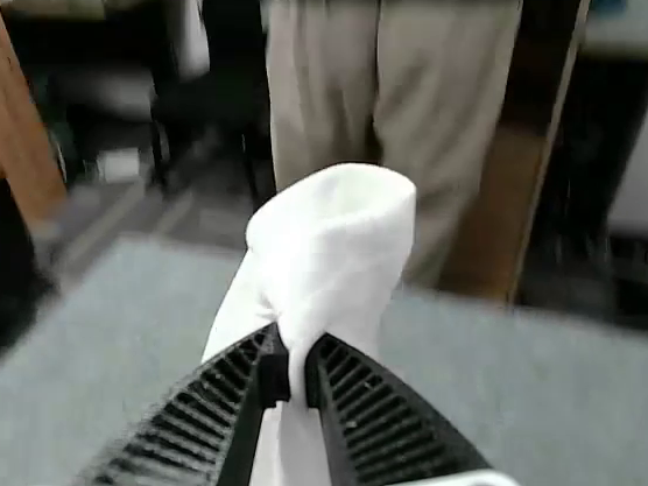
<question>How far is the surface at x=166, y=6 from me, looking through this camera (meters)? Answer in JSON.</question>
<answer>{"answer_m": 2.02}</answer>
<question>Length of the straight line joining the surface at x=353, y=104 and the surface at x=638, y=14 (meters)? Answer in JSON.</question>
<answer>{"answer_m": 0.81}</answer>
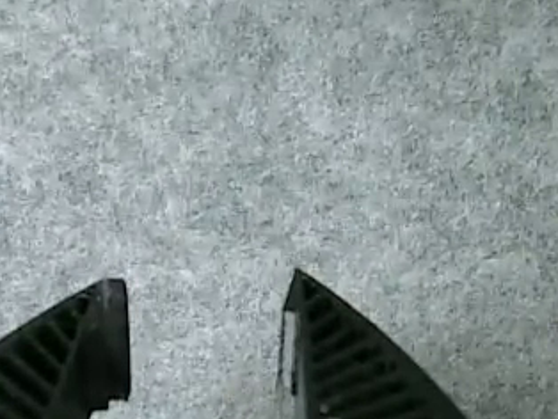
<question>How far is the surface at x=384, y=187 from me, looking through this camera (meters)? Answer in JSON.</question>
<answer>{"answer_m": 0.23}</answer>
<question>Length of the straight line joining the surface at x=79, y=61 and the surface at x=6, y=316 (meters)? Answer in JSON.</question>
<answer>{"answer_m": 0.08}</answer>
